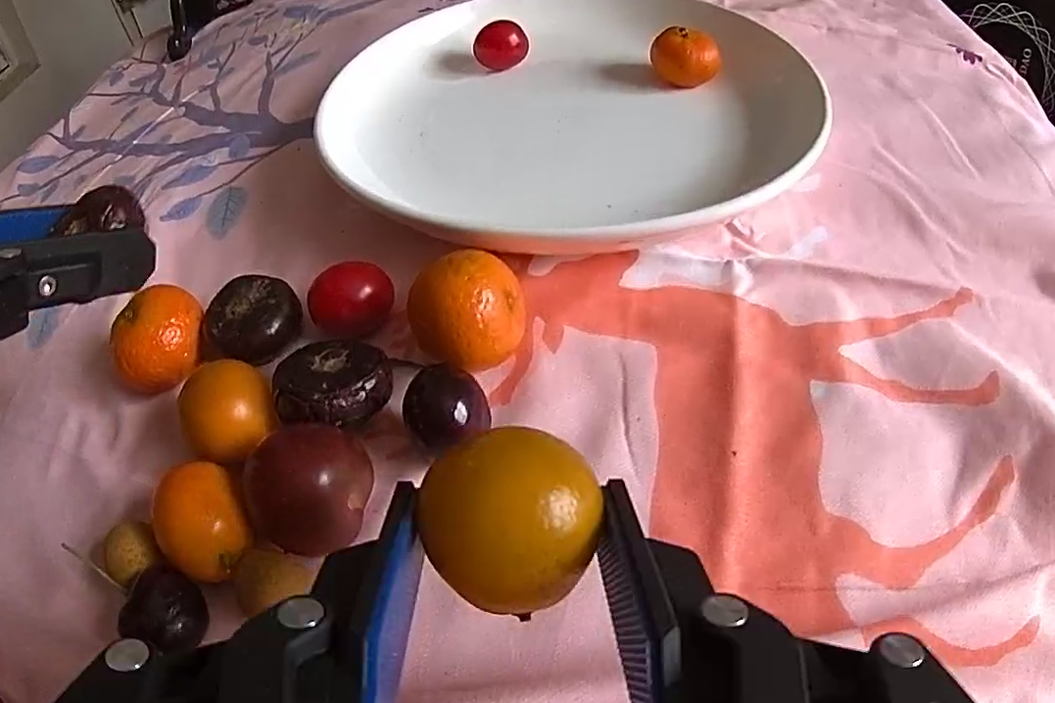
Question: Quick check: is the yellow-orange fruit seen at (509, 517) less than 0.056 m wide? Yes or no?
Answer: Yes.

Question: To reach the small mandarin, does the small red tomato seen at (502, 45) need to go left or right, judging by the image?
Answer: Right.

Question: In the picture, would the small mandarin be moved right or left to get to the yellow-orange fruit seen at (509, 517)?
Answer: Left.

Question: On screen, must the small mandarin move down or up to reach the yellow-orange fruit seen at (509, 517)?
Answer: Down.

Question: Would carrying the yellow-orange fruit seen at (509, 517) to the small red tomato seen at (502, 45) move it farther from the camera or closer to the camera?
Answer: Farther.

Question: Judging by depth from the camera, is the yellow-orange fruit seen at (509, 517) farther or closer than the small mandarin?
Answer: Closer.

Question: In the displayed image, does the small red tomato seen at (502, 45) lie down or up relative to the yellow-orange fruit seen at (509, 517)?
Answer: Up.

